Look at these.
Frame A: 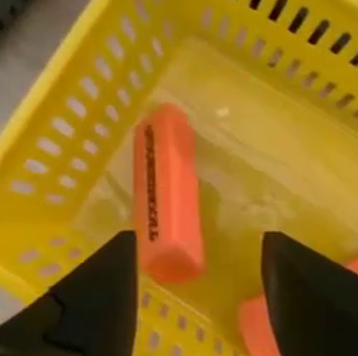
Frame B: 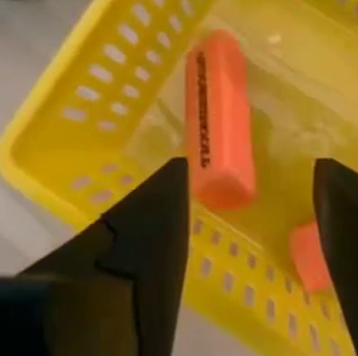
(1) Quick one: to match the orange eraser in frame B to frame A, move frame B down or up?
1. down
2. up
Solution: 1.
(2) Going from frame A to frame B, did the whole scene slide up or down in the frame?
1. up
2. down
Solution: 1.
